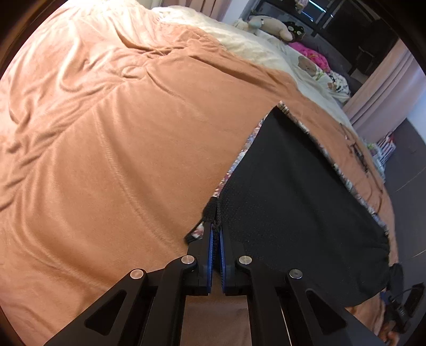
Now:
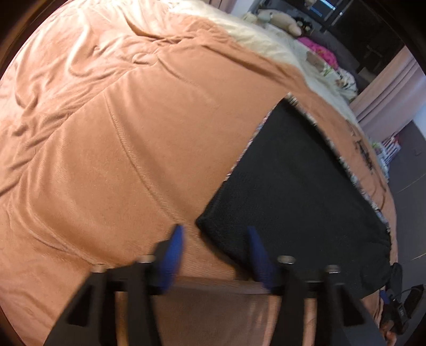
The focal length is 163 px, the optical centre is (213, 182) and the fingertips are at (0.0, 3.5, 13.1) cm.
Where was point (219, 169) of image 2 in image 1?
[207, 186]
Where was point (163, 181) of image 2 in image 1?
[150, 201]
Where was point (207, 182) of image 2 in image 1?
[195, 200]
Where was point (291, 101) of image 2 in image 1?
[283, 109]
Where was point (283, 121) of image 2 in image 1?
[275, 130]
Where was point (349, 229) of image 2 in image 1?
[344, 237]
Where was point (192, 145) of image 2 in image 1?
[180, 162]
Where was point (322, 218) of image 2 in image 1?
[316, 229]
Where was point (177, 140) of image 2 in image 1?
[164, 158]
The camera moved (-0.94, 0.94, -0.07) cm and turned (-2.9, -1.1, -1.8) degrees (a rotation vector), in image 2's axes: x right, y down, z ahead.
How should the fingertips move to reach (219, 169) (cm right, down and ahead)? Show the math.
Same point in image 1: (207, 186)
Lens distortion: too large to triangulate
Depth ≈ 17.3 cm
Right of the camera = (x − centre x) × depth ÷ focal length = (219 − 213) × 17.3 ÷ 163 = 0.6 cm
Down from the camera = (y − centre y) × depth ÷ focal length = (169 − 182) × 17.3 ÷ 163 = -1.4 cm
Offset = (right, down, depth) − fingertips = (0.6, -1.4, 17.3) − (0.0, 3.5, 13.1) = (0.6, -4.9, 4.2) cm
Between the fingers? no
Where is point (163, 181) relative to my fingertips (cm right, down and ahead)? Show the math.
Same point in image 1: (150, 201)
Lens distortion: too large to triangulate
Depth ≈ 14.3 cm
Right of the camera ≈ -4.5 cm
Down from the camera ≈ -0.2 cm
Offset = (right, down, depth) − fingertips = (-4.5, -0.2, 14.3) − (0.0, 3.5, 13.1) = (-4.5, -3.7, 1.2) cm
Between the fingers? no
